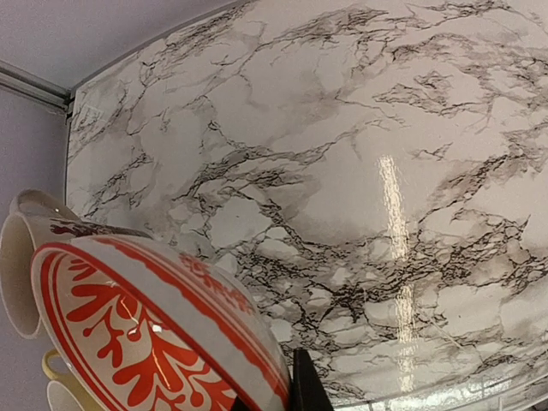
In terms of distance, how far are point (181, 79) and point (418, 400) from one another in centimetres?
38.3

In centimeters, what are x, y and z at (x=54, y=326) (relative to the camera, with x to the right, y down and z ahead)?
(-9.4, 4.8, 8.9)

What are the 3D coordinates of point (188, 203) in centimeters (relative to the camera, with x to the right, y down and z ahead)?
(-8.5, -0.7, 26.1)

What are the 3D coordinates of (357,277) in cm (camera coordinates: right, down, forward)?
(5.9, 5.1, 21.1)

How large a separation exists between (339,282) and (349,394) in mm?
98

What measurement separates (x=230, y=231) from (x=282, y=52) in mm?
174

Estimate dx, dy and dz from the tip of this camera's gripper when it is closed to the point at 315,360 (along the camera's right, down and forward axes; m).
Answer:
(0.028, 0.068, 0.121)

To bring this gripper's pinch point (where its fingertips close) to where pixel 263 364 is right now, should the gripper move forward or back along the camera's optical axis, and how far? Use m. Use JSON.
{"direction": "back", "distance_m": 0.032}

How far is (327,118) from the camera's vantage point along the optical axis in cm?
22.9

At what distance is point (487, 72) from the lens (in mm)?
188

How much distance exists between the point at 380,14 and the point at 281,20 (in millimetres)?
100

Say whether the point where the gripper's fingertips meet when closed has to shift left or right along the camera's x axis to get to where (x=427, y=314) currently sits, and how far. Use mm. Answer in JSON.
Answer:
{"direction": "right", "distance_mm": 113}

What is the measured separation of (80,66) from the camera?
0.33m

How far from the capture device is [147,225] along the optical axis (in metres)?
0.27

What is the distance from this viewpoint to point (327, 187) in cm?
22.4

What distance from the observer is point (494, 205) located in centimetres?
18.3

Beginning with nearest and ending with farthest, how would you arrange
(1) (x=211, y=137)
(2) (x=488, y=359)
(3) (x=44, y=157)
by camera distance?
(2) (x=488, y=359) → (1) (x=211, y=137) → (3) (x=44, y=157)

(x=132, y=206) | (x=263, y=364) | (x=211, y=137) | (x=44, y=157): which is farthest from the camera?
(x=44, y=157)

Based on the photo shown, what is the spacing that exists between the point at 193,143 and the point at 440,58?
24.3cm

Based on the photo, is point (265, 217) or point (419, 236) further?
point (265, 217)

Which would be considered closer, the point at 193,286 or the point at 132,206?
the point at 193,286

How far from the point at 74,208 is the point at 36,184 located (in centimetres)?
11.7

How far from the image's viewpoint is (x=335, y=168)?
0.733ft

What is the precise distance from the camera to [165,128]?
278mm

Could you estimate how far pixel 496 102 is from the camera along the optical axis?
18.6 cm

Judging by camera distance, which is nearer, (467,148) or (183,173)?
(467,148)

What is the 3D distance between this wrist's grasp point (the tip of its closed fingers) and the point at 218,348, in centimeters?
4.5
